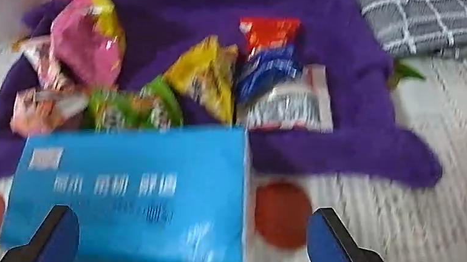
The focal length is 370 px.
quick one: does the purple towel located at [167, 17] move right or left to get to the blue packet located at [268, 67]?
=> right
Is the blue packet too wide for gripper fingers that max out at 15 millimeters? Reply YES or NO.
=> YES
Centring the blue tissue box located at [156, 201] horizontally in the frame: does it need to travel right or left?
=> right
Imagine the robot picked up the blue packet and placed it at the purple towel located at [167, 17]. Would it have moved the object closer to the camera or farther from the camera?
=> farther
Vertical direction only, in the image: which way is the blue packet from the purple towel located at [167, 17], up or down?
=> down
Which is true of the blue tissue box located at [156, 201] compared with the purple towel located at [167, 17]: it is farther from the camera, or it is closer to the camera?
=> closer
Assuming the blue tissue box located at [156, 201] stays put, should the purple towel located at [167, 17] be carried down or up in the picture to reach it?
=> down
